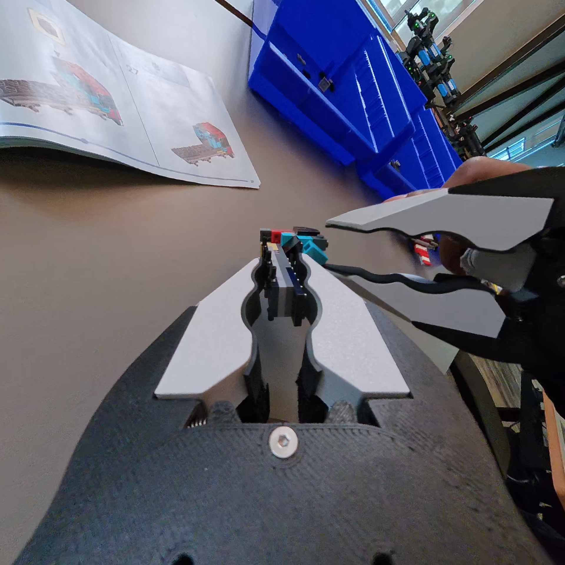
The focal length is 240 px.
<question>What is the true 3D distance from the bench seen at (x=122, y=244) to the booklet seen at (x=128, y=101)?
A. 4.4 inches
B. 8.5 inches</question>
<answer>A</answer>
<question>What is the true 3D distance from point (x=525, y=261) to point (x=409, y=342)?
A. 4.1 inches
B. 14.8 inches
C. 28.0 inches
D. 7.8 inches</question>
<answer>A</answer>
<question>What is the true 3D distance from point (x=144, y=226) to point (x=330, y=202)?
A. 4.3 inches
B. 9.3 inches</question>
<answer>B</answer>
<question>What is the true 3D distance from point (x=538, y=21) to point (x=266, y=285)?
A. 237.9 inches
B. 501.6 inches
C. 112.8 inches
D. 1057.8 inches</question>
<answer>A</answer>
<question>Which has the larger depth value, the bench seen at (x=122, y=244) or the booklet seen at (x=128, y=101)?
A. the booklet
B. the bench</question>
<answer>A</answer>
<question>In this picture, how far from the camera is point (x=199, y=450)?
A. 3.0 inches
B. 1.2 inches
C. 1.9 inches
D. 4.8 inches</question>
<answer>C</answer>
